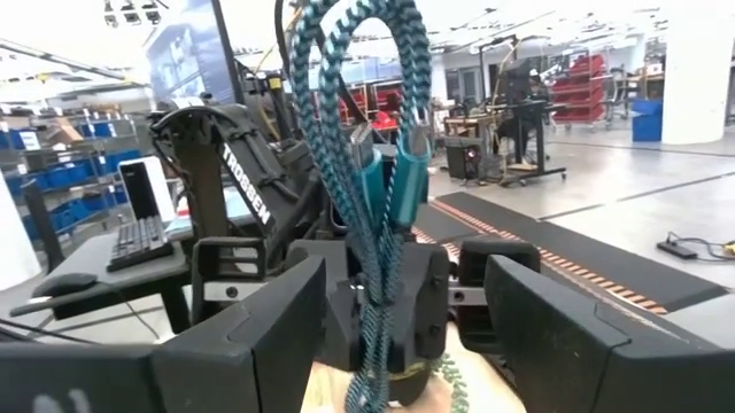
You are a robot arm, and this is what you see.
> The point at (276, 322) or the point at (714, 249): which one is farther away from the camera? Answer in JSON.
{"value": "point at (714, 249)"}
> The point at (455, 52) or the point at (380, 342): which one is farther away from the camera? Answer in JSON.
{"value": "point at (455, 52)"}
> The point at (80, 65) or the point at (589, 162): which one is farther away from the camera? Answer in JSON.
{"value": "point at (589, 162)"}
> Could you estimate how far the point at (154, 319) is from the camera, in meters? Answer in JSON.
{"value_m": 2.48}
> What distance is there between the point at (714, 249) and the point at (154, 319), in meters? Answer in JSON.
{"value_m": 3.80}
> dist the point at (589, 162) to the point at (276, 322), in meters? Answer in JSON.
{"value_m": 5.82}
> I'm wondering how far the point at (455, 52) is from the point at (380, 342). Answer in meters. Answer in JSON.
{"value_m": 5.79}
